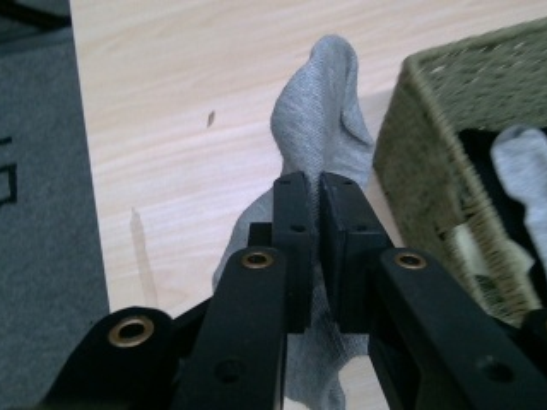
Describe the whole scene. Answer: A black two-fingered gripper is over a grey sock-like piece of fabric on a light wood-grain tabletop. To the right is a woven basket with dark and pale grey cloth inside. A dark grey carpet-like floor shows along the left side.
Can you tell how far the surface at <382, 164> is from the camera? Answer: 28 cm, roughly.
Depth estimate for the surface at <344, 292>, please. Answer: Its depth is about 9 cm.
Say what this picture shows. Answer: A black gripper holds a grey sock-like piece of fabric on a light wooden table, next to a woven basket with cloth in it.
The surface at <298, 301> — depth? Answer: Looks like 9 cm.
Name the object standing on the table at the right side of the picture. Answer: A woven basket
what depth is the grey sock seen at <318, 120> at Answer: 13 cm from the camera.
